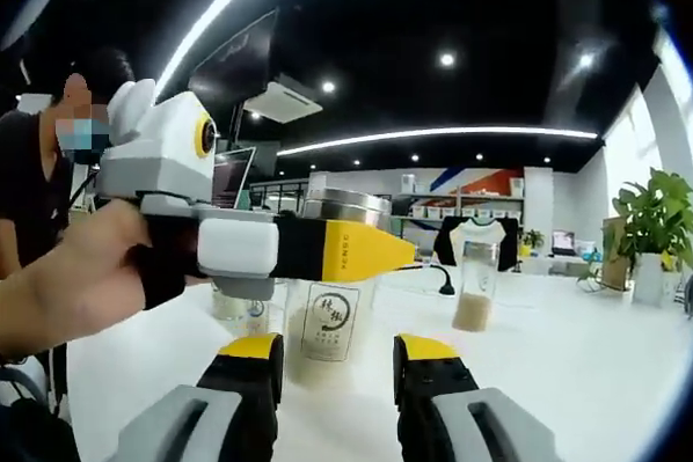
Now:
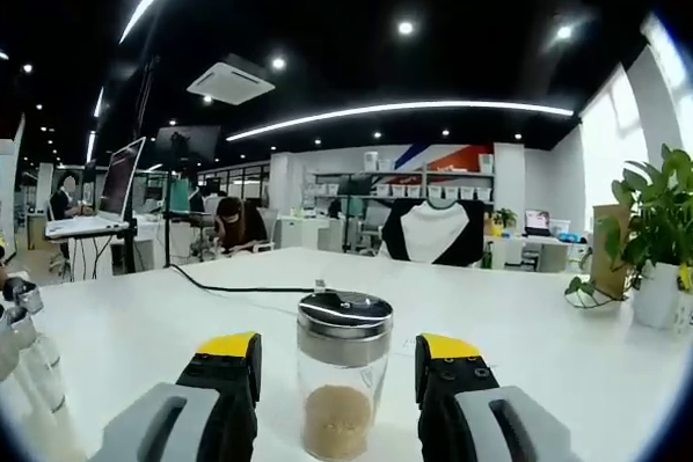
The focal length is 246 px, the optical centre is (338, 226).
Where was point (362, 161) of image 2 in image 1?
[399, 183]
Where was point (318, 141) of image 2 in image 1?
[357, 162]
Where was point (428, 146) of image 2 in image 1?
[462, 170]
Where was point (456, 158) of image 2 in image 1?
[488, 181]
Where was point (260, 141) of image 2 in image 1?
[304, 159]
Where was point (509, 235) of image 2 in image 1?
[537, 255]
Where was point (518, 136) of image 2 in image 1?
[547, 159]
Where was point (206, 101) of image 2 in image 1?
[255, 118]
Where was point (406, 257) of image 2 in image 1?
[453, 264]
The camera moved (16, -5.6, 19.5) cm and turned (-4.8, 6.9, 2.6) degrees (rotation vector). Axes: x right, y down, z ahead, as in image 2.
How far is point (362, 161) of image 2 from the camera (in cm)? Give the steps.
Same point in image 1: (399, 183)
Lens distortion: small
With the camera's turn undone = (399, 183) rotated by (4.8, -6.9, -2.6) degrees = (367, 161)
Disparity in x = 367 - 362 = 5 px, too small to triangulate
Depth by eye ≈ 518.5 cm
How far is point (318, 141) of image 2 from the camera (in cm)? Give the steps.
Same point in image 1: (357, 162)
Lens distortion: small
With the camera's turn undone = (357, 162) rotated by (4.8, -6.9, -2.6) degrees = (324, 139)
Disparity in x = 324 - 318 = 6 px, too small to triangulate
Depth by eye ≈ 523.3 cm
